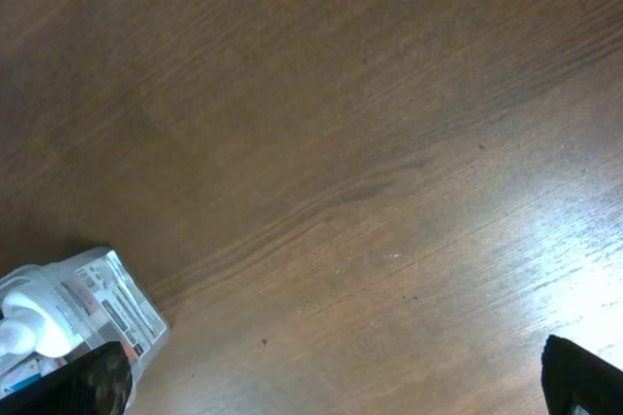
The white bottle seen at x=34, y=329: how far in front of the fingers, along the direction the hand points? Something like 15.2 centimetres.
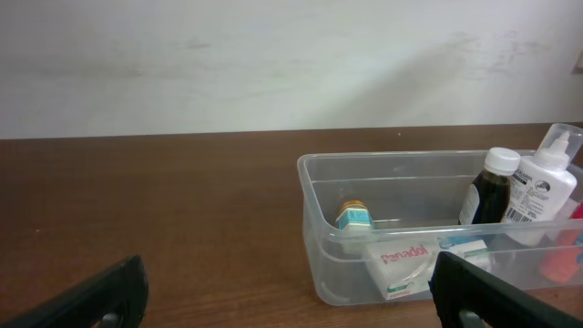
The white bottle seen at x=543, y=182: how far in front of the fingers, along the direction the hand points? Something like 20.9 centimetres.
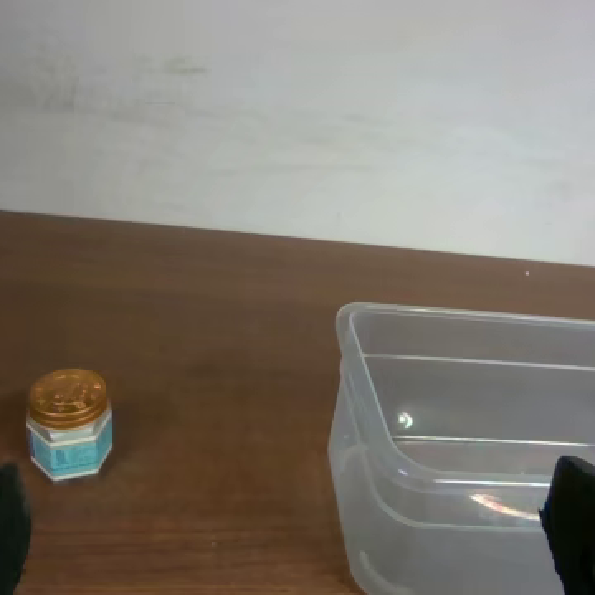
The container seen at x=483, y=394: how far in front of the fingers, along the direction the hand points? Something like 21.8 centimetres.
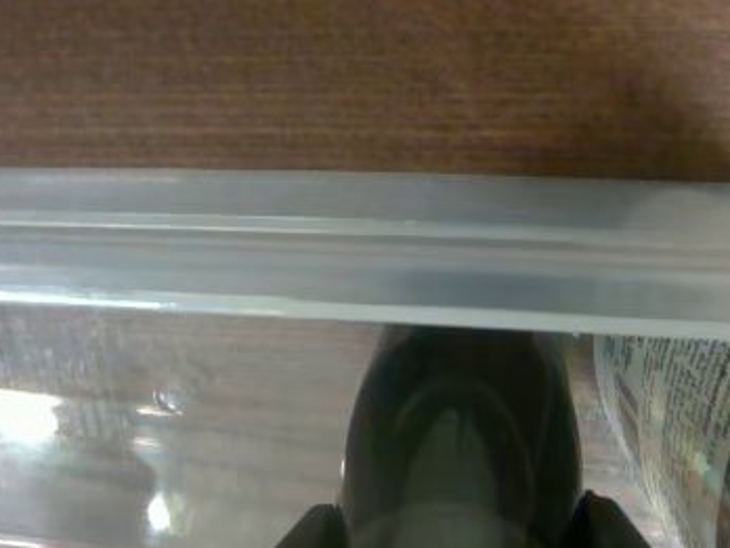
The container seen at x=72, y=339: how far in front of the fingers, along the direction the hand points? Something like 8.8 centimetres.
